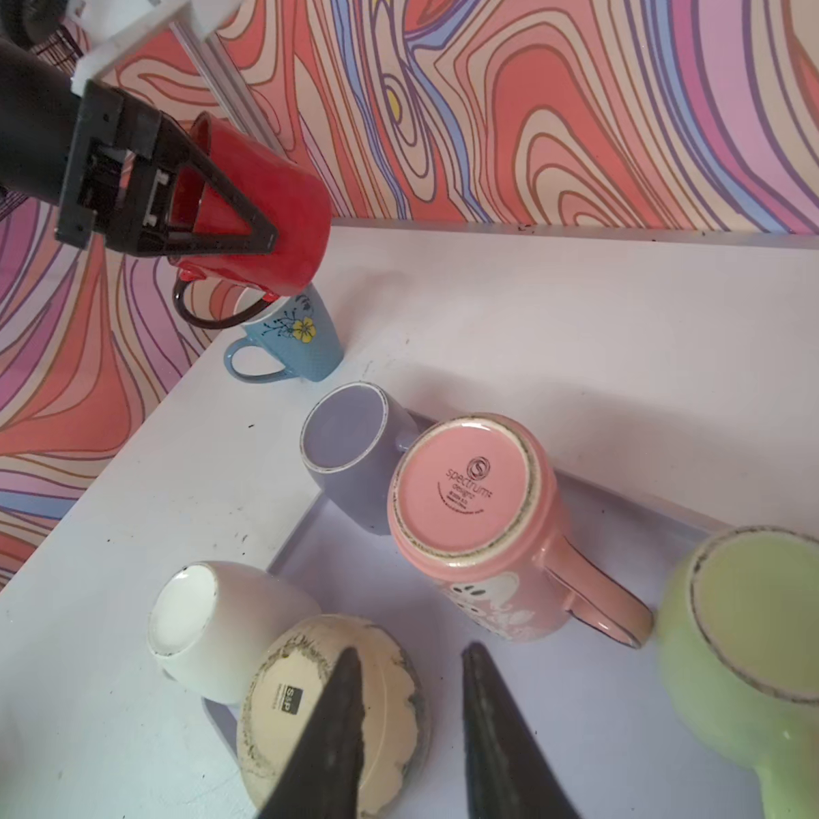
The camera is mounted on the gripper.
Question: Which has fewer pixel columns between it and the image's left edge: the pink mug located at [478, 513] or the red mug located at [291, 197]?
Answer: The red mug.

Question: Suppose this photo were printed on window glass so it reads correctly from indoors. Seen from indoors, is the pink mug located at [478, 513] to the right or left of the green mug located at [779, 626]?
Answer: Left.

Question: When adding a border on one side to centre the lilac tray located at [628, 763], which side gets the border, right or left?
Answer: Right.

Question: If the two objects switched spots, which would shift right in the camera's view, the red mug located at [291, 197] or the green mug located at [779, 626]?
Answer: The red mug.

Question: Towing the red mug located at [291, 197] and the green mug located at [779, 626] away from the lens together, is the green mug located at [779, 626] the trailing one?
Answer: Yes.

